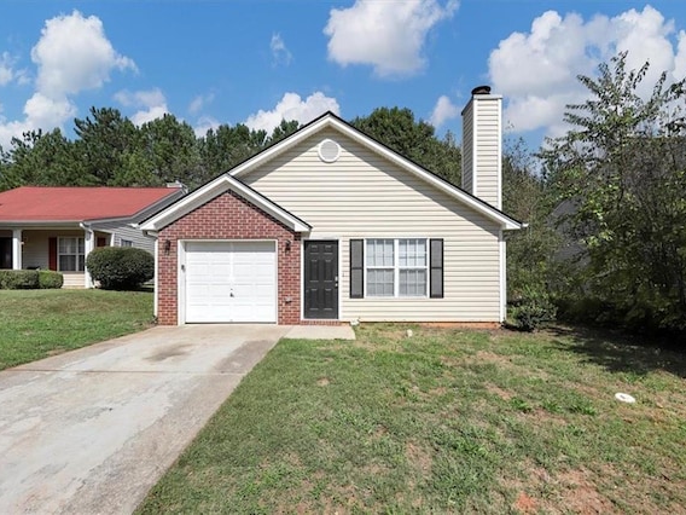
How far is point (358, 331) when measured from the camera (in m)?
10.0

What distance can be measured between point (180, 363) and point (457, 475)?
4.91 meters

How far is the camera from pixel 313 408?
4.75 metres

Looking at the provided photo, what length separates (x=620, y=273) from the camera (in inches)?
398

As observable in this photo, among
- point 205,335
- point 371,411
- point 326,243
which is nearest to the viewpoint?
point 371,411

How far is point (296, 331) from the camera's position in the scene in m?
9.92

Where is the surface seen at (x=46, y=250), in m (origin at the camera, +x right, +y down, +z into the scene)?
(-12.65, -0.29, 18.90)

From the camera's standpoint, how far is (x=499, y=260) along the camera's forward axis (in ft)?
37.0

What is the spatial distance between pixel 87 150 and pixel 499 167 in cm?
3644

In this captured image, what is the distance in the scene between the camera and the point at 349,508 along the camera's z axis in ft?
10.0

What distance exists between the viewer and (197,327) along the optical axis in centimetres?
1048

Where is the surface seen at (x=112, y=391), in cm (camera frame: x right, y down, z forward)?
(-288, 167, 556)

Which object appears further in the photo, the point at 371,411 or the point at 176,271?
the point at 176,271

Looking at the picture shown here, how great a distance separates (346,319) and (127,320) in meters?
5.69

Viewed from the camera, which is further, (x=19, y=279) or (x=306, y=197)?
(x=19, y=279)

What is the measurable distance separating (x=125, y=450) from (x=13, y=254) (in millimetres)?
18749

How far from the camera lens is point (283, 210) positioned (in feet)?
35.0

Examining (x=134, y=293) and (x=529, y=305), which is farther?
(x=134, y=293)

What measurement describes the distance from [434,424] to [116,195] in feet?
75.9

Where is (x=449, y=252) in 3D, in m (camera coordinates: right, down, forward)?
(2.67, -0.14, 11.26)

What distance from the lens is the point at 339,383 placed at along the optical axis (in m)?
5.69

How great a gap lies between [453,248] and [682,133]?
5.24m

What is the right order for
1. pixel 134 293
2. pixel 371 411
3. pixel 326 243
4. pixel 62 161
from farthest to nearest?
pixel 62 161 → pixel 134 293 → pixel 326 243 → pixel 371 411
